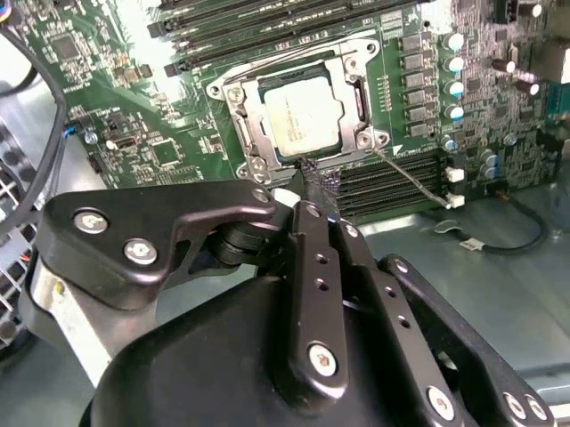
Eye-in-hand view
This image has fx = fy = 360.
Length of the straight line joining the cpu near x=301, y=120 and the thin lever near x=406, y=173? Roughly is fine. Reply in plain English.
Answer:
I'd say 3 inches.
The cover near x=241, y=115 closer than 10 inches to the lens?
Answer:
Yes.
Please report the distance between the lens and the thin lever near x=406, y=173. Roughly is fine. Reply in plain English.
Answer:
Close to 9 inches.
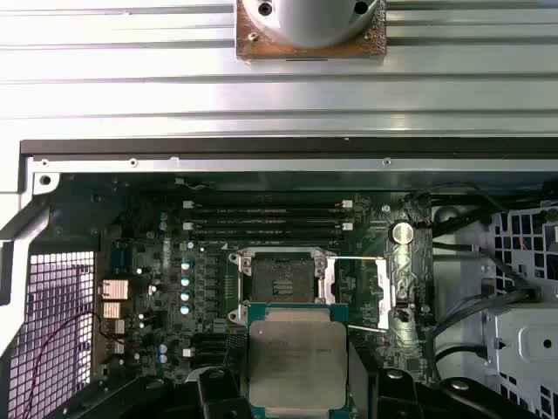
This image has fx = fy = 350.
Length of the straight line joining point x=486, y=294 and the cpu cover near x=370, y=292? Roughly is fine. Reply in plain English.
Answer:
I'd say 5 inches.
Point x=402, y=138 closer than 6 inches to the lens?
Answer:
No.
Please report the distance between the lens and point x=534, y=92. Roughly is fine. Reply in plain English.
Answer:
Close to 14 inches.
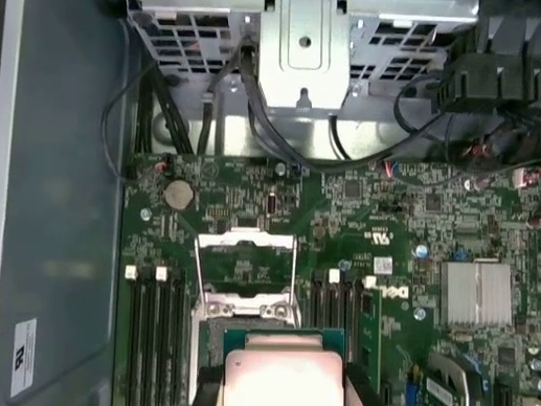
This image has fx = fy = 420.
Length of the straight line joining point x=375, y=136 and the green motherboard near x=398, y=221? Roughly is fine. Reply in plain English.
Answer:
I'd say 3 inches.
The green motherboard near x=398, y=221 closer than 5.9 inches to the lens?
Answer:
No.
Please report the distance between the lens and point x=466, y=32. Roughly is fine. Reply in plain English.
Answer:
Close to 9 inches.
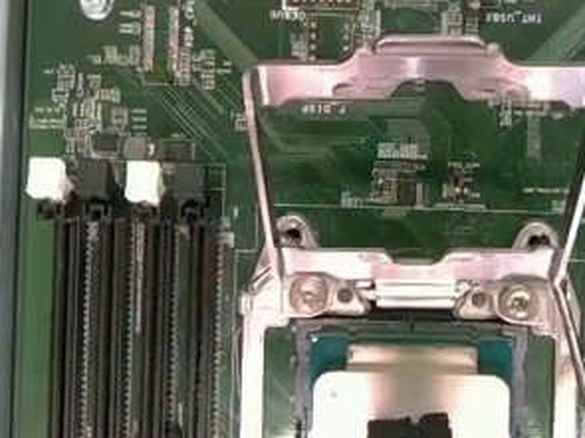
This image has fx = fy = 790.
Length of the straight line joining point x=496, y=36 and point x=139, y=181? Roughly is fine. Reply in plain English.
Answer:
I'd say 3 inches.
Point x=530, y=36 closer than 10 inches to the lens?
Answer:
Yes.
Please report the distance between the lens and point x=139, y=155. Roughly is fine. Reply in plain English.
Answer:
Close to 7 inches.
